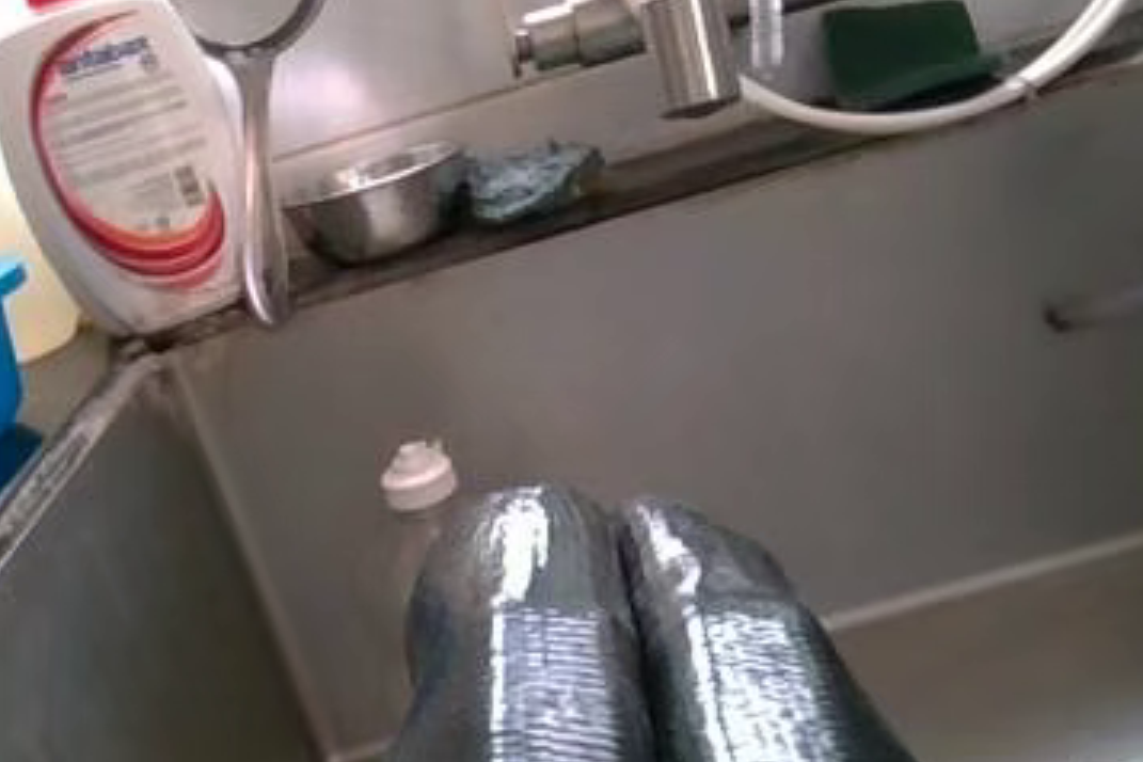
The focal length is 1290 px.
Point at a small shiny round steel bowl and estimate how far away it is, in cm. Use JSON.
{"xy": [363, 216], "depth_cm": 54.6}
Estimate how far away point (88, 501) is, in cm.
43.9
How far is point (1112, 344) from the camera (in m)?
0.577
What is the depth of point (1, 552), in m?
0.372
